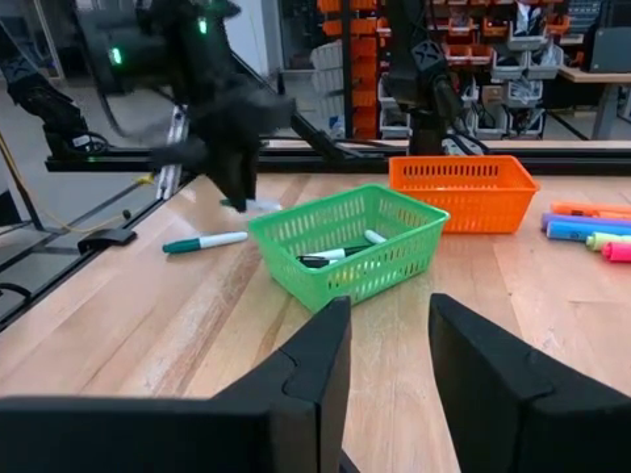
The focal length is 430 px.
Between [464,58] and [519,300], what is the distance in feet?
6.362

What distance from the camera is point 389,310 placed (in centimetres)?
34.7

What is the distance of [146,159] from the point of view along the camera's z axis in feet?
2.335

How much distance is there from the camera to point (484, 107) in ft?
6.811

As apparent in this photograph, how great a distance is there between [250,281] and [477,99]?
2.005 m

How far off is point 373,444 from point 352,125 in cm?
251.6

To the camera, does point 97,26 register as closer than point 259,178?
Yes

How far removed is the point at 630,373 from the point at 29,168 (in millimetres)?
3361

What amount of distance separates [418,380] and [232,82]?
33.0 cm

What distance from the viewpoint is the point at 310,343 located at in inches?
3.03

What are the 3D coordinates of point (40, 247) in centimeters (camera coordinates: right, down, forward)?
(-137.0, 5.6, 220.8)

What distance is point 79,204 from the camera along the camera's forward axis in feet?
8.923

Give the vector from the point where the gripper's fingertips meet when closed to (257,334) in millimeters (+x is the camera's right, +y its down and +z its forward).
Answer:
(-63, 56, 226)

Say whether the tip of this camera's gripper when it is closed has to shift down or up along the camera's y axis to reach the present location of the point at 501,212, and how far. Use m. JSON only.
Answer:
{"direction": "up", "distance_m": 0.045}

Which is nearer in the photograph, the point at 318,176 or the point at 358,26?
the point at 318,176

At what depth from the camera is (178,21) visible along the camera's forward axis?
0.409 metres

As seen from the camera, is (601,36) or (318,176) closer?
(318,176)

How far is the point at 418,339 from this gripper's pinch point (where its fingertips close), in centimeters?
22.0

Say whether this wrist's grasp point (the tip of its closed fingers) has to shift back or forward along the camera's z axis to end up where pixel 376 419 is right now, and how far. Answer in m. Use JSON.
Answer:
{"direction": "forward", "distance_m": 0.146}

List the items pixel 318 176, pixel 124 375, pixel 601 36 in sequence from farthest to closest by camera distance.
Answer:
pixel 601 36, pixel 318 176, pixel 124 375

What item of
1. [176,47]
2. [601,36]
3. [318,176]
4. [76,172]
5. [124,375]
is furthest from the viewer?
[601,36]

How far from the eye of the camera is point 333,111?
2663 millimetres

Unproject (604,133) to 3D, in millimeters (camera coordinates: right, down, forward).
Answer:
(1622, -581, 2283)

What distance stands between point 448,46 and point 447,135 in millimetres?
1655

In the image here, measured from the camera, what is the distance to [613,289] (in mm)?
344

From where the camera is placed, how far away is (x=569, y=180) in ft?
1.854

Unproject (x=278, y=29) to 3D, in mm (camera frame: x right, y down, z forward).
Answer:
(-422, -2370, 4929)
